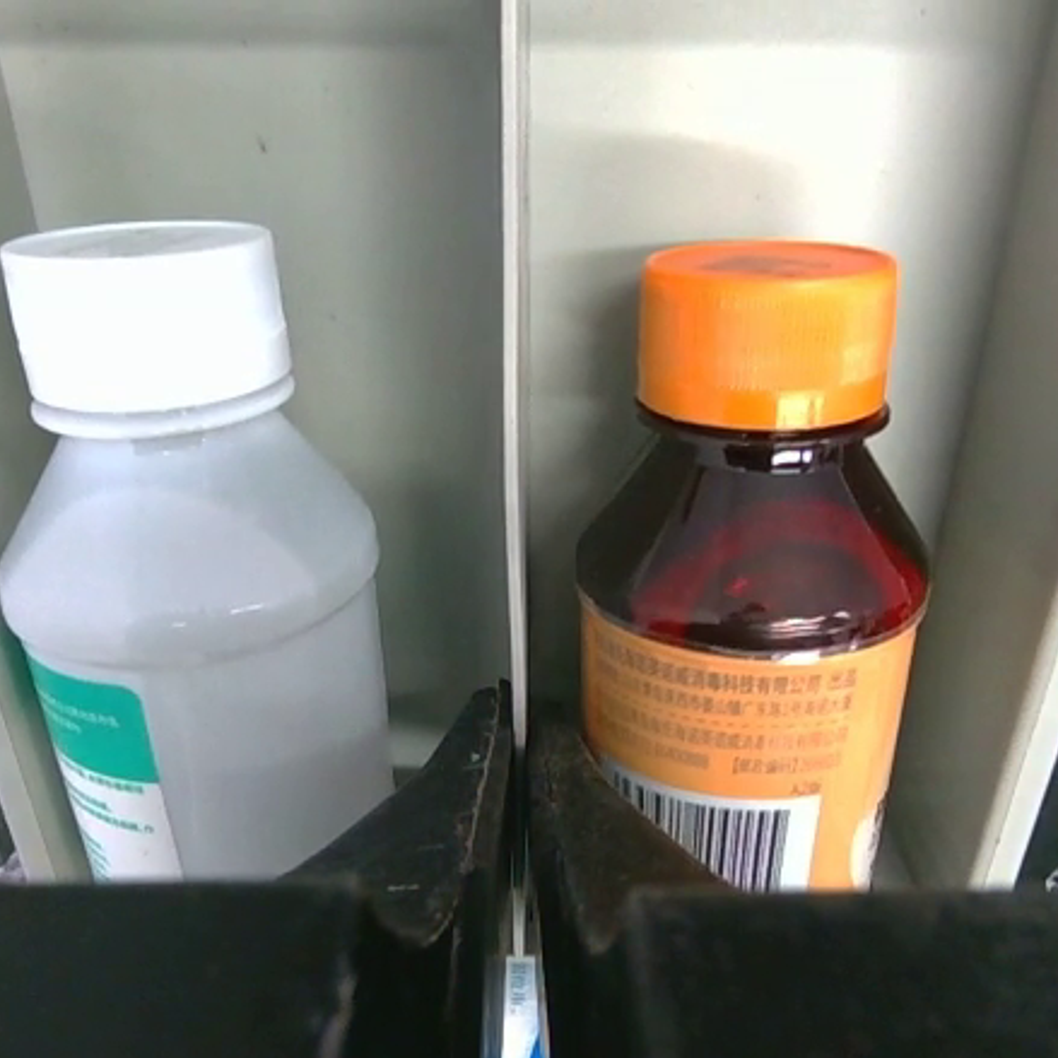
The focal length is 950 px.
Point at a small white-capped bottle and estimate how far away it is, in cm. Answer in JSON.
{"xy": [189, 567], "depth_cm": 10.3}
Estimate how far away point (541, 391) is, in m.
0.139
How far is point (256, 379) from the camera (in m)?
0.102
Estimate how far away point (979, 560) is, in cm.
13.7
